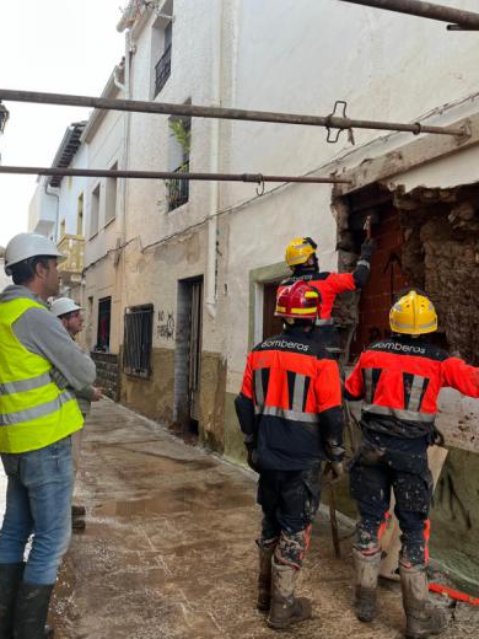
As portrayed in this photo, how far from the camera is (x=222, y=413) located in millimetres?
7142

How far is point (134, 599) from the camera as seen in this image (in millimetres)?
3196

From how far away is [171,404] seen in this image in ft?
29.7

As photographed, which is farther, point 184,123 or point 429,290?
point 184,123

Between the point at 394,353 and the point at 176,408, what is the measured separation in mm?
6296

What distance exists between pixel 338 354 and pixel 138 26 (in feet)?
32.7

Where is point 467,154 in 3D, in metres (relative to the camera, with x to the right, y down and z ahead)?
(1.44, -1.04, 3.61)

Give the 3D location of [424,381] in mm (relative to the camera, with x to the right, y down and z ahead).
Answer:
(937, 315, 2871)

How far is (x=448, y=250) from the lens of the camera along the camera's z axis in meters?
3.81

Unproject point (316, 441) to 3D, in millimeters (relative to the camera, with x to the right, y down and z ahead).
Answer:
(399, 635, 2942)

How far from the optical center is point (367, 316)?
4791 mm

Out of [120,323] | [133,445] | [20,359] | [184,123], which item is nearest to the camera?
[20,359]

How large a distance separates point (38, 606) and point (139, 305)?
873cm

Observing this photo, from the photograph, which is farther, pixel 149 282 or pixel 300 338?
pixel 149 282

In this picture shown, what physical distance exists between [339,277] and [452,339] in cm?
85

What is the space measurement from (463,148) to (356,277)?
103 cm

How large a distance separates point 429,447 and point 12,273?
2435mm

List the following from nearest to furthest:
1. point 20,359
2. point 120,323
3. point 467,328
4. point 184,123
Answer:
point 20,359 → point 467,328 → point 184,123 → point 120,323

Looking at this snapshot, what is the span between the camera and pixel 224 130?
25.1 ft

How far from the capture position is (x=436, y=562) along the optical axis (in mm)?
3707

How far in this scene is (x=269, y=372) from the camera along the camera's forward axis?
9.90 feet

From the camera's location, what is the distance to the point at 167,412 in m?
9.20

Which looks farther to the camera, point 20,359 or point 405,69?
point 405,69
